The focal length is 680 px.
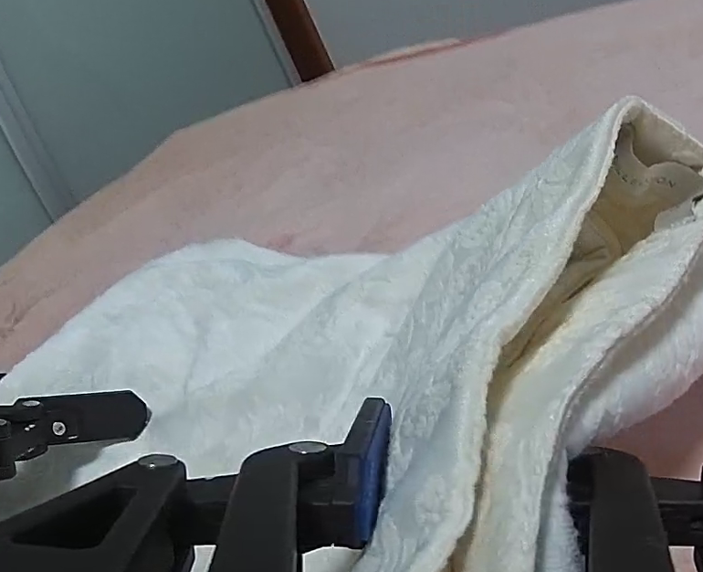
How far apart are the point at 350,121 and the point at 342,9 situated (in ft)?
4.145

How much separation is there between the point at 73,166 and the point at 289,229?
96.5 centimetres

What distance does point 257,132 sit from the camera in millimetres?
753

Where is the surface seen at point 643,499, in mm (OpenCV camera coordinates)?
(37, 28, 80)

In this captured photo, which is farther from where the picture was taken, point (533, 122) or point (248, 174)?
point (248, 174)

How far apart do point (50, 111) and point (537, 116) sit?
1.084 meters

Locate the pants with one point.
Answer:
(451, 300)

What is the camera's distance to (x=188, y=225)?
1.918ft

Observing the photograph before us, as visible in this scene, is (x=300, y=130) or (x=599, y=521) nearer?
(x=599, y=521)

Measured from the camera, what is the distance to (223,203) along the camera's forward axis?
1.959 ft

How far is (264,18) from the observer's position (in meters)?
1.786

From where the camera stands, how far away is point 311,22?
1.828 metres

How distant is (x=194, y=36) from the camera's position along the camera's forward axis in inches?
62.07

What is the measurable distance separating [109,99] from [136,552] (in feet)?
4.725

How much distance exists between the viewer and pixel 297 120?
72.8 centimetres

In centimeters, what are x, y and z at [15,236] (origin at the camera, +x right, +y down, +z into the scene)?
(-61.7, -8.6, 114.2)

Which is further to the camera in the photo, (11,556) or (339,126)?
(339,126)

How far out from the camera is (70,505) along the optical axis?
8.3cm
